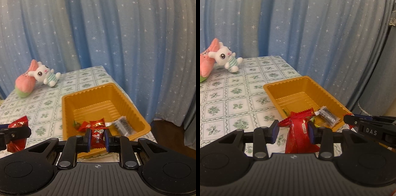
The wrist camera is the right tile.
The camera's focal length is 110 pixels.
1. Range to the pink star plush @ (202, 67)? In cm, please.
About 36.8 centimetres.
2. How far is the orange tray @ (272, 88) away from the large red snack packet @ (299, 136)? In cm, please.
Around 31.5 centimetres.
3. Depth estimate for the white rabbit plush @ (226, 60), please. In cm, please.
Maybe 46.7 centimetres.
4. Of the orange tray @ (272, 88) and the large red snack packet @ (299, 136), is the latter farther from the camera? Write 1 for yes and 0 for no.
0
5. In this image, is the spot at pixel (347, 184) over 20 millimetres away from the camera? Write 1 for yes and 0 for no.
1
